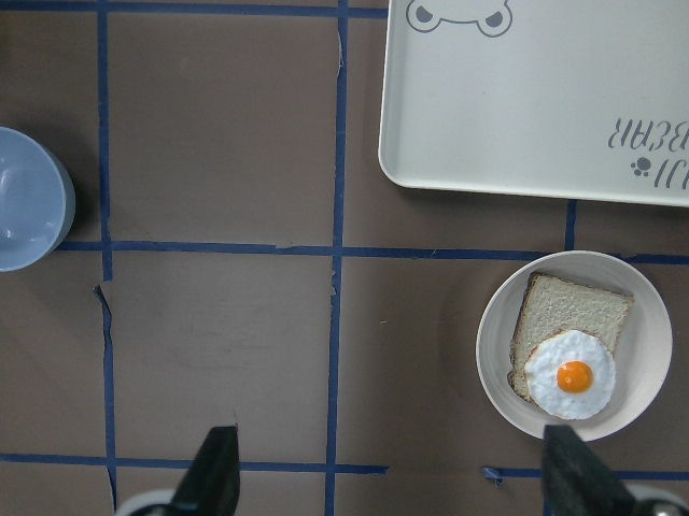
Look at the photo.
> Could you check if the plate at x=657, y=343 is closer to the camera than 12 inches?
Nope.
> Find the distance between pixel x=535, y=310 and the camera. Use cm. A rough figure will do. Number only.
50
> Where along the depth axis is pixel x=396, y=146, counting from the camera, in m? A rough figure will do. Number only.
0.50
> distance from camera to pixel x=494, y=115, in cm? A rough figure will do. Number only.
50
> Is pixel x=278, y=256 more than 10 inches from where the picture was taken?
Yep.
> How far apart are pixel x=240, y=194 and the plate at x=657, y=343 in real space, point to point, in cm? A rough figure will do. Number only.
45
